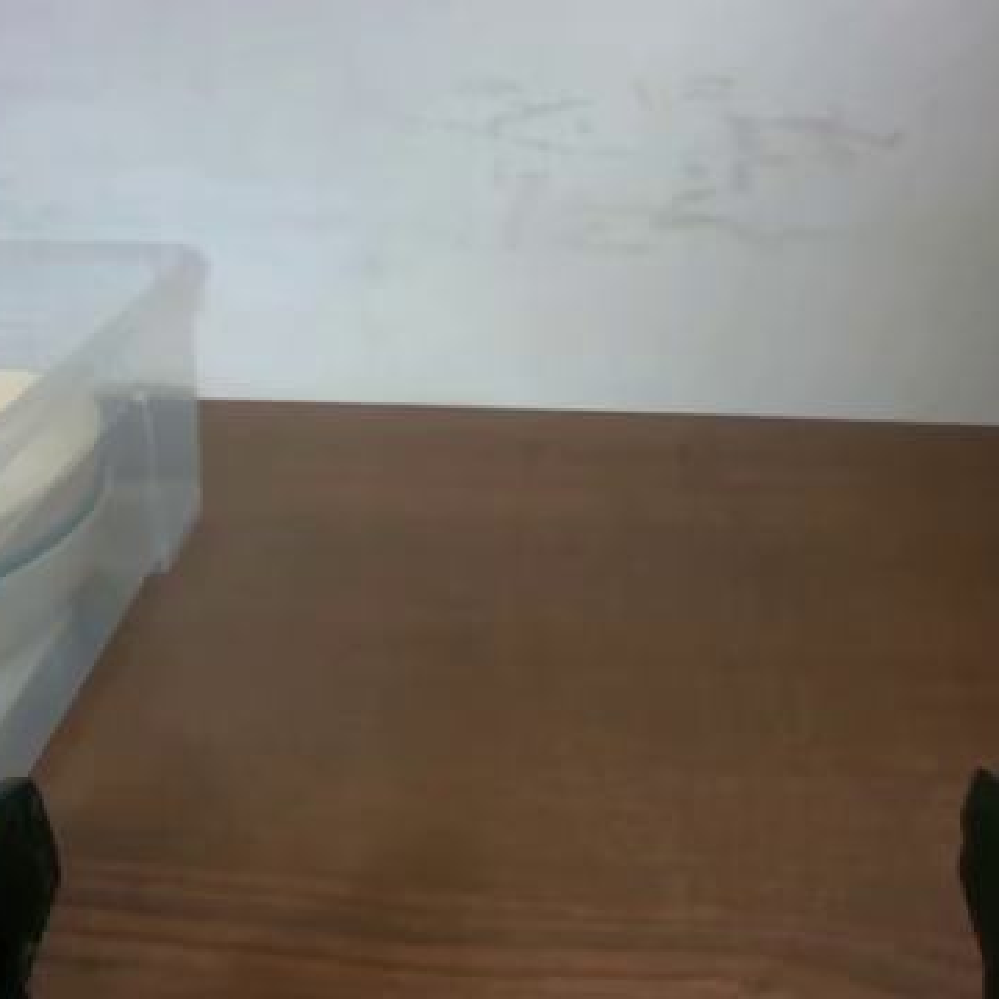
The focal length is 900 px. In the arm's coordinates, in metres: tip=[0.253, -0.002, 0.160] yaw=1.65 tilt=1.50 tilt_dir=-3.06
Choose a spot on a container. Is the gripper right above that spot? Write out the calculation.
Container: at (134, 389)
Spot straight below the gripper: below the picture
Offset right in the picture ~ -0.146 m
Offset up in the picture ~ 0.275 m
Picture right, in the arm's axes = (cos(yaw), sin(yaw)) = (cos(1.65), sin(1.65)) = (-0.079, 0.997)
Picture up, in the arm's axes = (-sin(yaw), cos(yaw)) = (-0.997, -0.079)
Move = offset right * picture right + offset up * picture up = -0.146 * (-0.079, 0.997) + 0.275 * (-0.997, -0.079) = (-0.263, -0.167) m
Goal = tip + move = (0.253, -0.002) + (-0.263, -0.167) = (-0.010, -0.169) m
Distance to move = sqrt((-0.263)**2 + (-0.167)**2) = 0.312 m
Lined up (within 0.02 m)? 0.312 >= 0.02, so no
